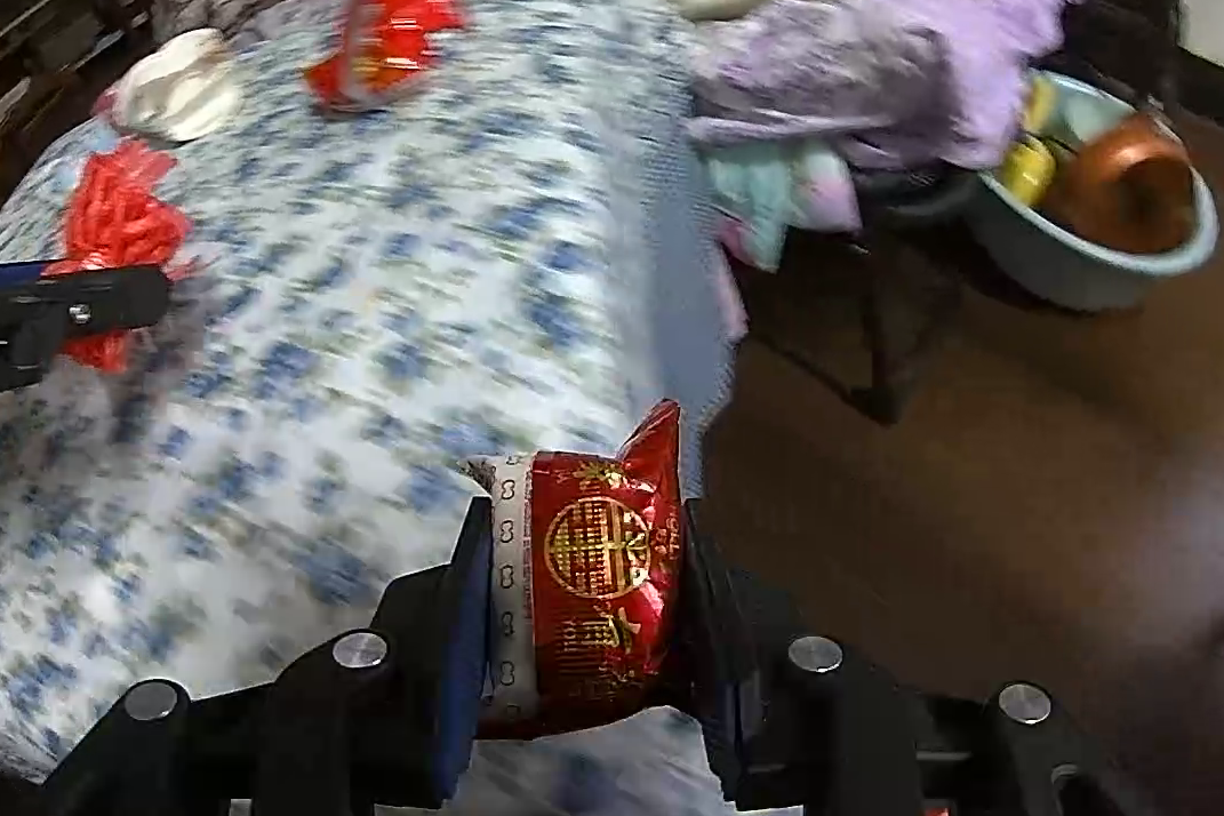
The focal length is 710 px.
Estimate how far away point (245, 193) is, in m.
0.305
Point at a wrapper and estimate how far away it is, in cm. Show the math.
Pixel: (584, 532)
Edges: (492, 572), (679, 565)
Size in pixels = sqrt((679 - 492)^2 + (572 - 565)^2) = 187 px
Actual size ≈ 2.8 cm
Depth = focal length * actual size / size in pixels = 710 * 2.8 / 187 = 10.6 cm
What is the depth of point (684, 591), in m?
0.102
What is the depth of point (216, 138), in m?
0.365
